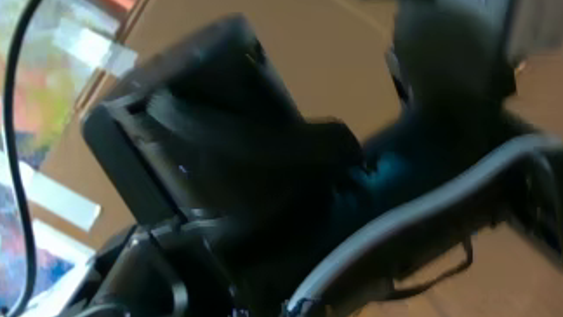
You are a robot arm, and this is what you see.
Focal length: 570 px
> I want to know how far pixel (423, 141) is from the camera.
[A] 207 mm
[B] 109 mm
A
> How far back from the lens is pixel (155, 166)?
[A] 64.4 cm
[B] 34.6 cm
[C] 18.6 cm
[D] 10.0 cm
C
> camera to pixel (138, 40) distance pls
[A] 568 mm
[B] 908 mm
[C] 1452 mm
B
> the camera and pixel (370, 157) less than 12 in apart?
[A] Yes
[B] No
A
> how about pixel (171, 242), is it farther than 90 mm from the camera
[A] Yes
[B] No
A
